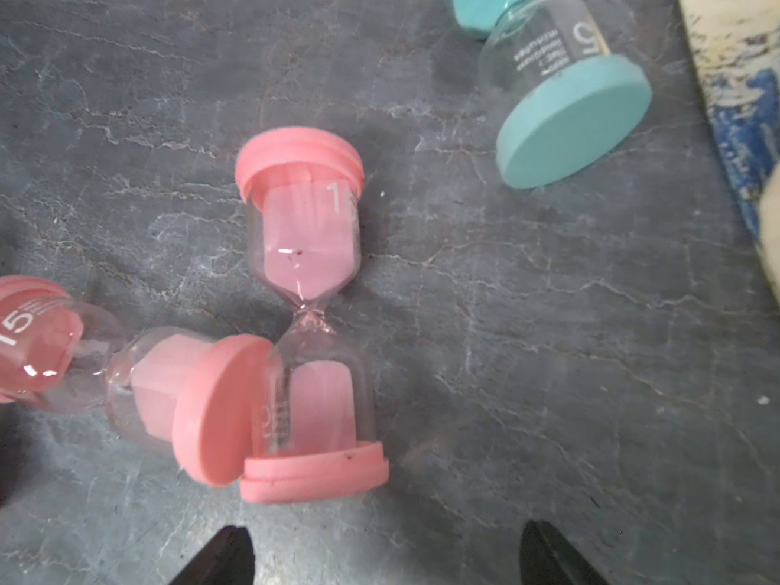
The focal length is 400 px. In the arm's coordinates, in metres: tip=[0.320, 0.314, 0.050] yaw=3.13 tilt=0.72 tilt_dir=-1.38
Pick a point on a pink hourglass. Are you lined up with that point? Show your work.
Pink hourglass: at (309, 313)
Spot straight below the gripper: (409, 510)
Gap right in the image ≈ -0.029 m
Gap up in the image ≈ 0.058 m
Image right, in the arm's axes = (cos(yaw), sin(yaw)) = (cos(3.13), sin(3.13)) = (-1.000, 0.012)
Image up, in the arm's axes = (-sin(yaw), cos(yaw)) = (-0.012, -1.000)
Move = gap right × image right + gap up × image up = -0.029 × (-1.000, 0.012) + 0.058 × (-0.012, -1.000) = (0.028, -0.058) m
New position = tip + move = (0.320, 0.314) + (0.028, -0.058) = (0.348, 0.256) m
Distance to move = √(0.028² + (-0.058)²) = 0.064 m
Lined up (within 0.02 m)? 0.064 ≥ 0.02, so no
